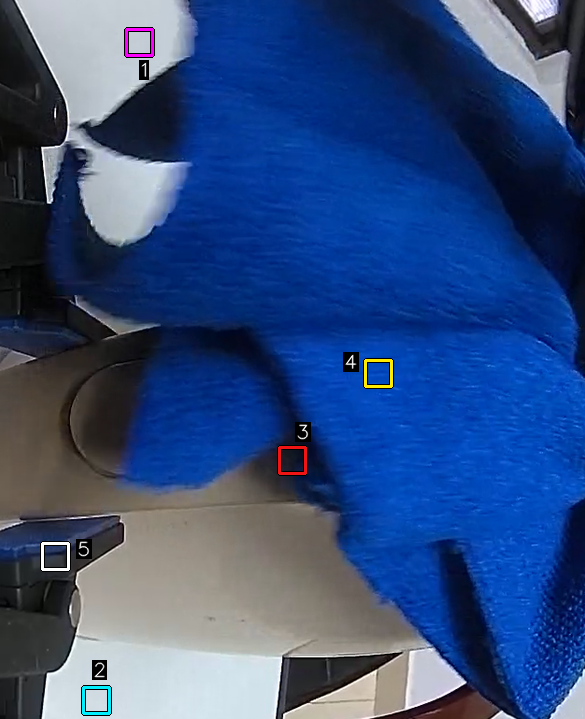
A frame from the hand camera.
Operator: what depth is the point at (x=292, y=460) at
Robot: 10.4 centimetres.
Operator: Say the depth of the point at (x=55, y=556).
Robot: 9.7 centimetres.
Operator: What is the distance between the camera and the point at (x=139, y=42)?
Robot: 39.4 centimetres.
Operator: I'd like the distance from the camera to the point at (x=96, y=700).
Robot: 28.1 centimetres.
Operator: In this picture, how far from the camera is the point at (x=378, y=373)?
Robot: 10.3 centimetres.
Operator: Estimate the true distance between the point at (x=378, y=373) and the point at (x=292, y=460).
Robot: 1.8 centimetres.
